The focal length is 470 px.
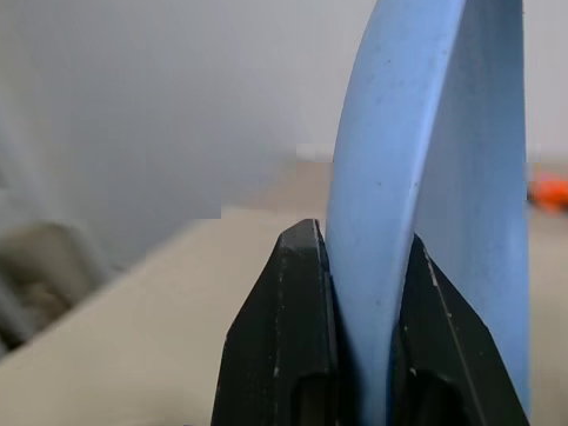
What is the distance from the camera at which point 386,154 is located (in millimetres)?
62

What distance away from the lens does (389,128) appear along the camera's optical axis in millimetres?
63

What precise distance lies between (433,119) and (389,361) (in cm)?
3.2

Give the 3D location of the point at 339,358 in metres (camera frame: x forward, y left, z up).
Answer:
(0.067, -0.008, -0.021)

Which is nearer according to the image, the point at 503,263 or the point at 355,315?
the point at 355,315

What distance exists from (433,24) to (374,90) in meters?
0.012

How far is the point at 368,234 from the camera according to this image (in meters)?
0.063

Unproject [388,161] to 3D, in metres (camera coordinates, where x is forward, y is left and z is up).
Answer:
(0.062, -0.014, 0.007)

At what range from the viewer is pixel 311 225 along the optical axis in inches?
3.29

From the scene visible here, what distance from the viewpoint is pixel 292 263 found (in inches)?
2.81

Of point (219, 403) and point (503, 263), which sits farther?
point (503, 263)

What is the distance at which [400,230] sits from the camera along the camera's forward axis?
0.060m

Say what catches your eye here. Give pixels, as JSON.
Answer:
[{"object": "blue plate", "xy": [436, 140]}]

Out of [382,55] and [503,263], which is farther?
[503,263]

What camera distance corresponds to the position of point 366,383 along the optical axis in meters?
0.063

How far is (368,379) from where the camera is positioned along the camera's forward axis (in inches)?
2.48
